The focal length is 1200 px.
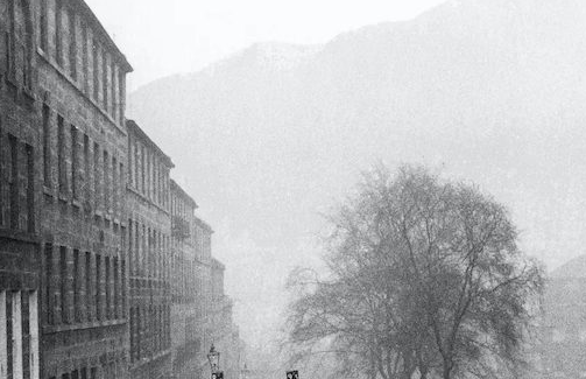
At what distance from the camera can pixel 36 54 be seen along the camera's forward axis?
1260 inches

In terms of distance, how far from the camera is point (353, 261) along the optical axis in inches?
2494

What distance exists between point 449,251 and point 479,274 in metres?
1.81

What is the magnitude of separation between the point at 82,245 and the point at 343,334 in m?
25.4

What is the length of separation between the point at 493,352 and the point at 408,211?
7559mm

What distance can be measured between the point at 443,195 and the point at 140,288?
14635mm

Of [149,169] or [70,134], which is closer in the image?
[70,134]

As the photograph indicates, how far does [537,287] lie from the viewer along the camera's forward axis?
2119 inches

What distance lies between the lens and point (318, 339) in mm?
62557

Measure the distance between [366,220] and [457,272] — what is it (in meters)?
6.20

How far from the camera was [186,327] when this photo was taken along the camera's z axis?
244 feet

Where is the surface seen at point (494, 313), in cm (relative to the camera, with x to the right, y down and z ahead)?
(900, 555, 5426)

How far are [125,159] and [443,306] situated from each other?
16337 millimetres

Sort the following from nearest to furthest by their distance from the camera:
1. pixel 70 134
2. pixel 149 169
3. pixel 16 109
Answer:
pixel 16 109
pixel 70 134
pixel 149 169

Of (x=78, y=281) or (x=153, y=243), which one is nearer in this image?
(x=78, y=281)

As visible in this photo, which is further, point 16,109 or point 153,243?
point 153,243

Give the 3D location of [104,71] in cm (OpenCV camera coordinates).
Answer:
(-698, -434, 4451)

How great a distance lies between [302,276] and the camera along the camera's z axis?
219 ft

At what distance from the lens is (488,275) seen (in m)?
54.8

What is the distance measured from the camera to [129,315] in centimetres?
4775

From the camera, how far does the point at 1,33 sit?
27091 millimetres

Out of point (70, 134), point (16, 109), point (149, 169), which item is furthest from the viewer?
point (149, 169)

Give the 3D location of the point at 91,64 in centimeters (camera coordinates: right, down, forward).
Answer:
(-697, -430, 4159)
